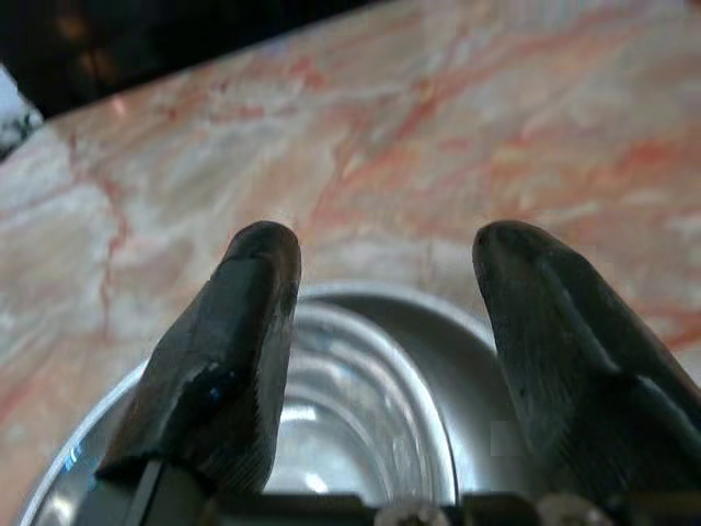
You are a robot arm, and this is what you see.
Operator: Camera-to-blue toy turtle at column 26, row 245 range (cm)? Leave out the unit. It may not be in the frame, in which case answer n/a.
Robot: n/a
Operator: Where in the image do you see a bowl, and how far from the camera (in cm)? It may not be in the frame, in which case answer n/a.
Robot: column 363, row 406, 17.4 centimetres
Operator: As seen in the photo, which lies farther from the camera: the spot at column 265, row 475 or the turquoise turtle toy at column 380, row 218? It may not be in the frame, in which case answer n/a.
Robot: n/a
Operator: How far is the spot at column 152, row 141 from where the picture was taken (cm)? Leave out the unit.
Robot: 59.3
